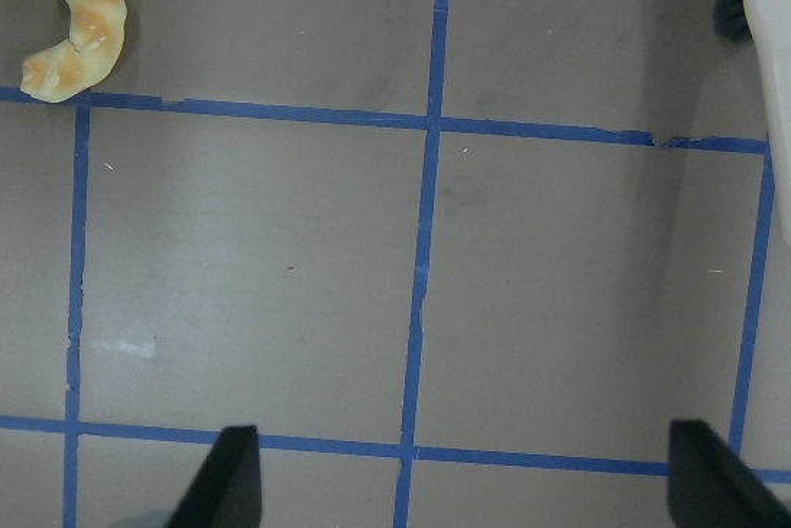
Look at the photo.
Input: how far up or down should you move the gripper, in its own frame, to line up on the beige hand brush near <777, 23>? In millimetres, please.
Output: up by 136
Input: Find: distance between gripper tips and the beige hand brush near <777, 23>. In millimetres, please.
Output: 357
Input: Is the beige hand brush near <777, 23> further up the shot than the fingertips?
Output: yes
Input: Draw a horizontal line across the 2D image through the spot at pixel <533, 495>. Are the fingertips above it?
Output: yes
